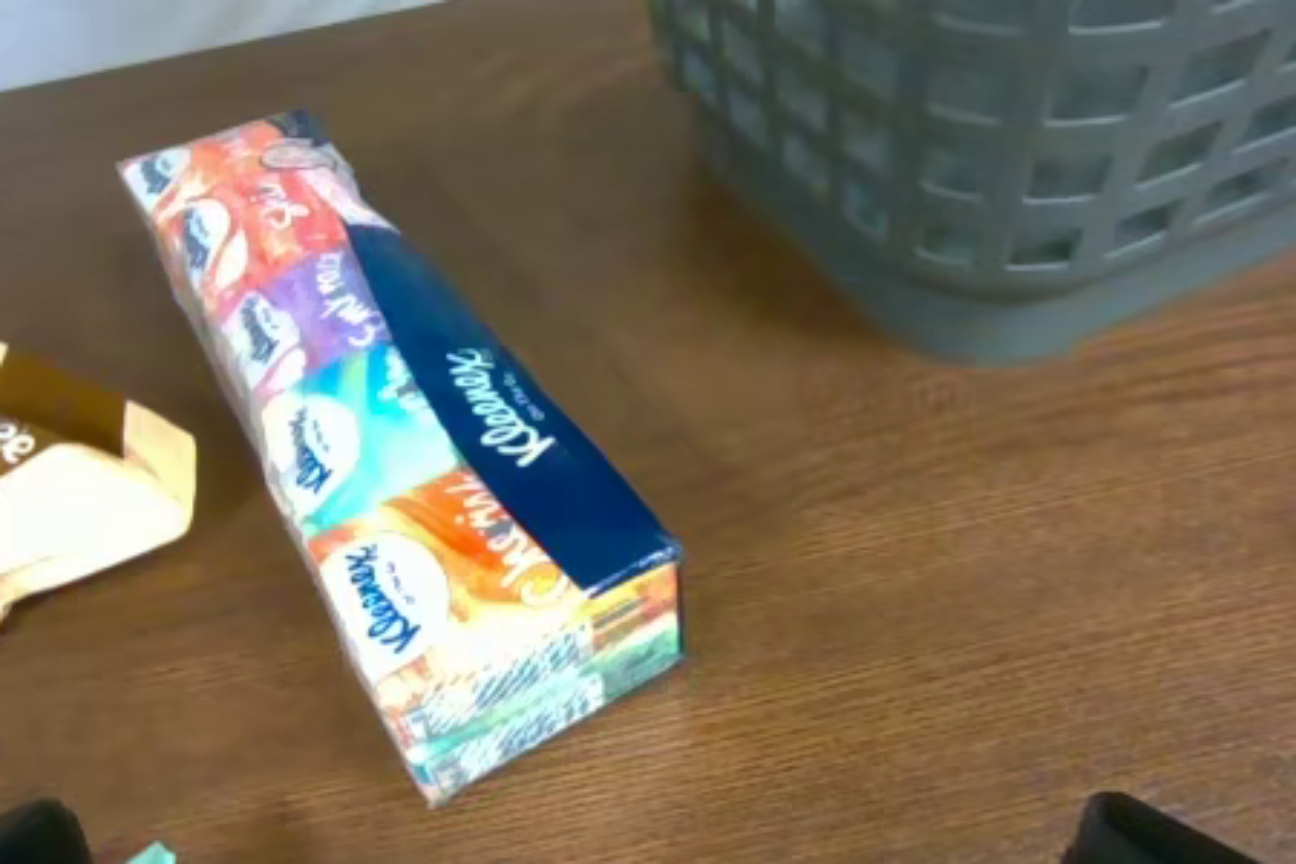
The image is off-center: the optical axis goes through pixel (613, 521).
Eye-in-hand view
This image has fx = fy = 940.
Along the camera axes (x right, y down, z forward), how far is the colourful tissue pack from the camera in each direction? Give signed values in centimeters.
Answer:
-2.7, 0.7, 20.7
